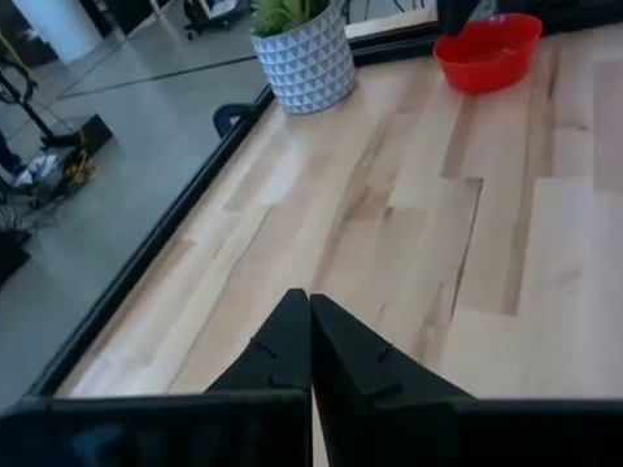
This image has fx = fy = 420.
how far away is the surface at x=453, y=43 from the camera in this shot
0.58 meters
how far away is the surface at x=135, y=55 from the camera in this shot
4.79 meters
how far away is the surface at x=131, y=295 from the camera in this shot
0.49 meters
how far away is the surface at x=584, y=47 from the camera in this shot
0.53 meters
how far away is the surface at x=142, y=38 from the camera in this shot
4.99 meters
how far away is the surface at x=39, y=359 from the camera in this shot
1.78 meters
